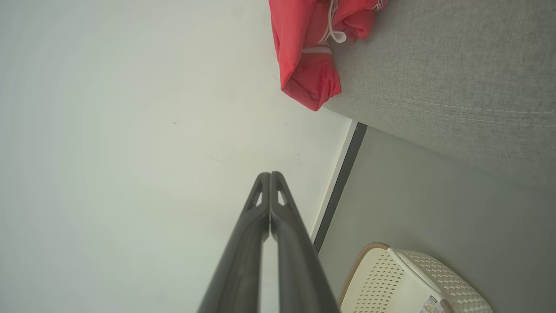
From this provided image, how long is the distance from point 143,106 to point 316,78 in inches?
17.61

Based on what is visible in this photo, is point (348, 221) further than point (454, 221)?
Yes

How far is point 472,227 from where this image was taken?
0.381 meters

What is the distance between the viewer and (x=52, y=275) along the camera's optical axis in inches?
24.87

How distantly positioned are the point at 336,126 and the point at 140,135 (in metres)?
0.560

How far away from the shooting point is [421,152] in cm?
48.7

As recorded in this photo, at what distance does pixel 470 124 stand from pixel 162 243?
2.585 ft

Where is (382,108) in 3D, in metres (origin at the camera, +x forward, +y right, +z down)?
(0.225, 0.111, -0.069)

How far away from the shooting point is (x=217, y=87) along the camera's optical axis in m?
0.544

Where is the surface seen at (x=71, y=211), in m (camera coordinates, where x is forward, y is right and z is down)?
(0.575, -0.584, 0.108)

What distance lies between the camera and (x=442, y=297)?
349 millimetres

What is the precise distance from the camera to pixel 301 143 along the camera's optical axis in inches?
26.12

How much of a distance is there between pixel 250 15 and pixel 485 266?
0.707 meters

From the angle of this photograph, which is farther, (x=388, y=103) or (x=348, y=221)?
(x=348, y=221)

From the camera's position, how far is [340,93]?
0.975ft

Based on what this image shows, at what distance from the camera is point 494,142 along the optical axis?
13.6 centimetres
